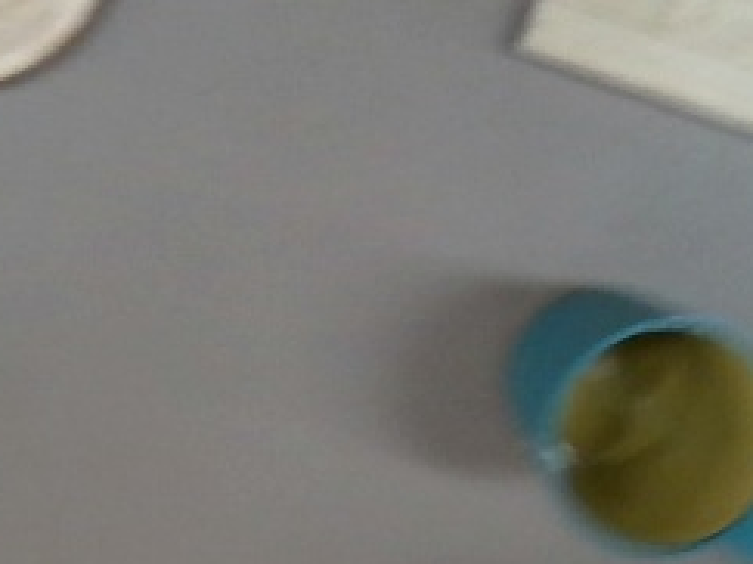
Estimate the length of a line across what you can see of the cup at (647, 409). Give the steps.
True size ~ 8.8 cm
Opposite edges: (638, 549), (654, 305)
Apparent size = sqrt((654 - 638)**2 + (549 - 305)**2) = 245 px
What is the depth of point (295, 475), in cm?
50.9
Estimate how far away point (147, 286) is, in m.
0.493
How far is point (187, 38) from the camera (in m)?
0.470
